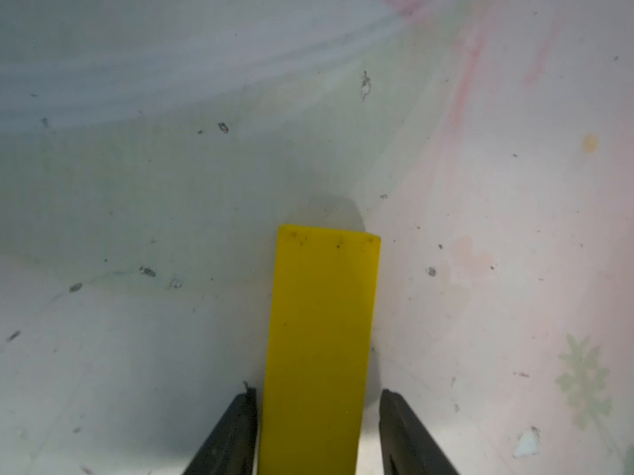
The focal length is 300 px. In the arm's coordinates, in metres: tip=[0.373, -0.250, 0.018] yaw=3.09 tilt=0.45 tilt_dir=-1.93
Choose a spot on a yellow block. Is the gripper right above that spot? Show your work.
Yellow block: at (322, 335)
Where the gripper would land: (318, 395)
Gap right in the picture ≈ -0.001 m
Gap up in the picture ≈ 0.024 m
Picture right, in the arm's axes = (cos(yaw), sin(yaw)) = (cos(3.09), sin(3.09)) = (-0.999, 0.052)
Picture up, in the arm's axes = (-sin(yaw), cos(yaw)) = (-0.052, -0.999)
Move = gap right × picture right + gap up × picture up = -0.001 × (-0.999, 0.052) + 0.024 × (-0.052, -0.999) = (0.000, -0.024) m
New position = tip + move = (0.373, -0.250) + (0.000, -0.024) = (0.373, -0.274) m
Distance to move = √(0.000² + (-0.024)²) = 0.024 m
Lined up (within 0.02 m)? 0.024 ≥ 0.02, so no
